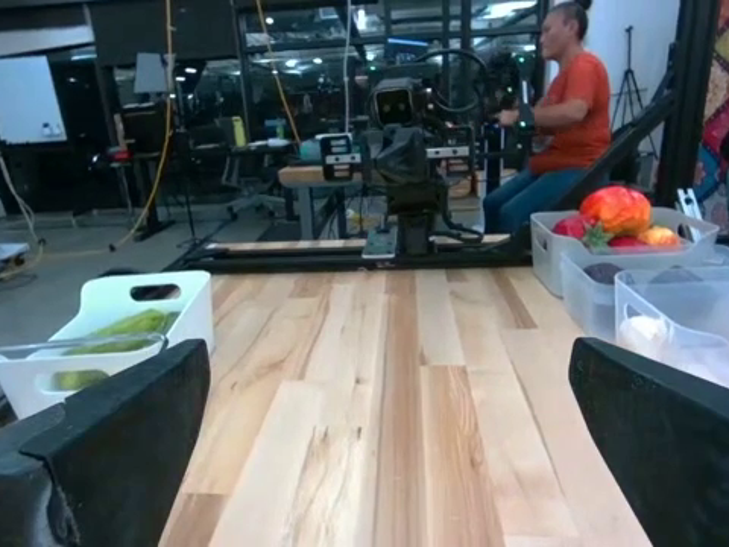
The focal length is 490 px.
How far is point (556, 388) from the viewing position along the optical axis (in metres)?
0.435

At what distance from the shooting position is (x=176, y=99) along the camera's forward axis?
3.810m

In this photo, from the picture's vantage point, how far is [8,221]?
4553mm

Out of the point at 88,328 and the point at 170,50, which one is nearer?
the point at 88,328

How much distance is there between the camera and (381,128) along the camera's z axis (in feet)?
1.950

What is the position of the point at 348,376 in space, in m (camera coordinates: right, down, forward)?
(-0.016, 0.099, 0.475)

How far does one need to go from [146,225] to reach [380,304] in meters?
4.235

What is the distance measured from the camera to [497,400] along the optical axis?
425mm

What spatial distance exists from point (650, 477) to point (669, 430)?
0.42 inches

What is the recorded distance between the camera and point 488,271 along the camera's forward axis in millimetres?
738

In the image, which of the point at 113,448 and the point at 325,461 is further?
the point at 325,461

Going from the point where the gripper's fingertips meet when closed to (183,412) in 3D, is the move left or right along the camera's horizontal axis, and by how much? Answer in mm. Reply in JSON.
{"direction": "left", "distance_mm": 40}

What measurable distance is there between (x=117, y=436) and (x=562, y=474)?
33.6 centimetres

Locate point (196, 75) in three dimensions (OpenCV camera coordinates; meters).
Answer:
(-1.308, -1.543, 3.779)

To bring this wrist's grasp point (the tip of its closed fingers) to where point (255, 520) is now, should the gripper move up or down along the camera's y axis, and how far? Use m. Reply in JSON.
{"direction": "down", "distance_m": 0.138}

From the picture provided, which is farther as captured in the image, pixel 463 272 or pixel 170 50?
pixel 170 50

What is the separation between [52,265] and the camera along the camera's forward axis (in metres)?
3.911

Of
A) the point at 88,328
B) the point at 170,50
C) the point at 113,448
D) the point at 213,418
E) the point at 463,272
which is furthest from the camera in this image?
the point at 170,50

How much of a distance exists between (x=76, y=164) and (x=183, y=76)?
1319 mm

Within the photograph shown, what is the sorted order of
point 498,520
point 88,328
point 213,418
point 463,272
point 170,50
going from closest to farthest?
point 498,520 < point 213,418 < point 88,328 < point 463,272 < point 170,50

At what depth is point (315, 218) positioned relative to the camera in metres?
2.370

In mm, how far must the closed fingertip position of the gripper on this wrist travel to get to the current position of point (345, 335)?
454

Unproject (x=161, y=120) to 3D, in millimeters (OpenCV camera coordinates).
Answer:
(-1584, -1193, 3778)

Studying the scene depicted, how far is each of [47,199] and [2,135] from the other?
702 millimetres

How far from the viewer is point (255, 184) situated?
4121mm

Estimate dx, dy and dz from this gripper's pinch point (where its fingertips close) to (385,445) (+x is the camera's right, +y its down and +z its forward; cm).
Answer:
(1.0, 11.1, 26.5)

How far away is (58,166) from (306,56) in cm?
238.5
